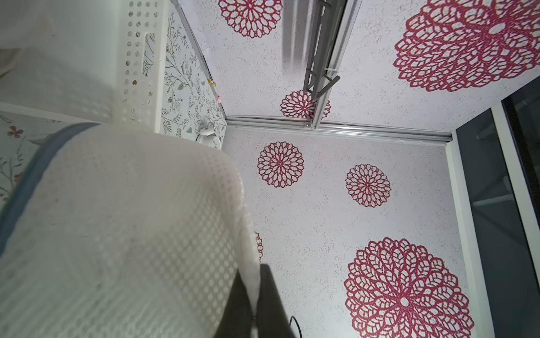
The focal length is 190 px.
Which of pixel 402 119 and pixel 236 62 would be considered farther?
pixel 402 119

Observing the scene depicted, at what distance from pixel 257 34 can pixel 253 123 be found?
1.191 ft

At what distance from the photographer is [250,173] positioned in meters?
0.787

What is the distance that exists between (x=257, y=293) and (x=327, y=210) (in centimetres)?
71.8

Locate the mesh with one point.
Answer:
[116,219]

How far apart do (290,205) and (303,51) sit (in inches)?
19.34

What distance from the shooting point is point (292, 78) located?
1.983 ft

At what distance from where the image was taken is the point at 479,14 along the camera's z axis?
37.9 cm

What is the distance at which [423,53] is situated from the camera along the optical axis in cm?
46.7

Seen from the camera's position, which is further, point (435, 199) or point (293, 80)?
point (435, 199)

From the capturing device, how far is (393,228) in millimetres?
688

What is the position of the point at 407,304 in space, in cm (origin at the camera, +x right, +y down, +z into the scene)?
(50.4, 42.8, 62.8)

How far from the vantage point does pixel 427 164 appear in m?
0.735

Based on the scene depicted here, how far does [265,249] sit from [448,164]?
0.762 meters

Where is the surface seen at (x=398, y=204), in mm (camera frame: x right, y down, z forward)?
(532, 129, 707)

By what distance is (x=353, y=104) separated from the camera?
0.658 meters

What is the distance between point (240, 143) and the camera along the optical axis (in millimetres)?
822

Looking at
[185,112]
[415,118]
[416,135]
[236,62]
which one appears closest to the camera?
[185,112]
